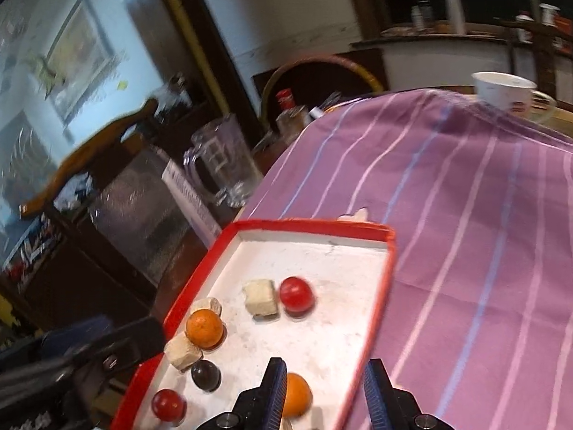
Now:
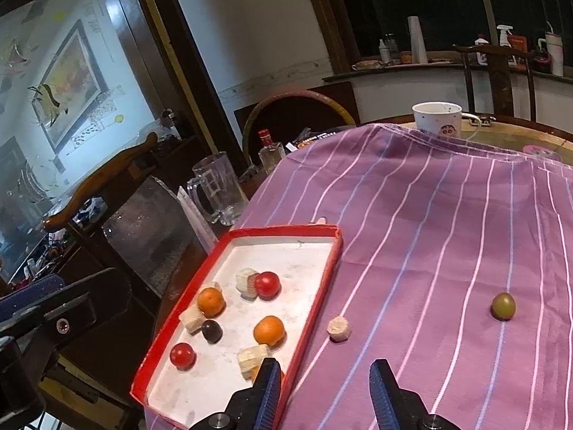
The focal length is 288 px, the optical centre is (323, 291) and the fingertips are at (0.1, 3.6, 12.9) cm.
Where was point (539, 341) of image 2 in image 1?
out of view
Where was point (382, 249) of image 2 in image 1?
[452, 267]
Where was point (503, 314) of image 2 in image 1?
out of view
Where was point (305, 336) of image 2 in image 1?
[347, 403]
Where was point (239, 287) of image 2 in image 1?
[249, 301]
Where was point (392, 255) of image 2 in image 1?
[465, 279]
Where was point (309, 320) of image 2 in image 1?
[354, 376]
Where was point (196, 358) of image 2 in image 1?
[186, 409]
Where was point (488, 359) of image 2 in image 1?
out of view
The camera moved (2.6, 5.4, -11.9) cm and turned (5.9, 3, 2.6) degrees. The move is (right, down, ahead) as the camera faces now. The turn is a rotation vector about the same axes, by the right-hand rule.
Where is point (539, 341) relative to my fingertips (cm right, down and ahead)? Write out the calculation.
Same point in image 1: out of view, so can't triangulate
Estimated depth ≈ 22.6 cm
Right of the camera ≈ 21.7 cm
Down from the camera ≈ 5.0 cm
From the fingertips = (right, down, depth) - fingertips = (21.7, 5.0, 22.6) - (0.1, 3.6, 12.9) = (21.6, 1.4, 9.7) cm
Between the fingers? no
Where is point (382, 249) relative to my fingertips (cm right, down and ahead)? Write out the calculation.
Same point in image 1: (452, 267)
Lens distortion: too large to triangulate
Estimated depth ≈ 37.0 cm
Right of the camera ≈ 7.8 cm
Down from the camera ≈ -5.5 cm
From the fingertips = (right, down, depth) - fingertips = (7.8, -5.5, 37.0) - (0.1, 3.6, 12.9) = (7.7, -9.1, 24.1) cm
Between the fingers? no
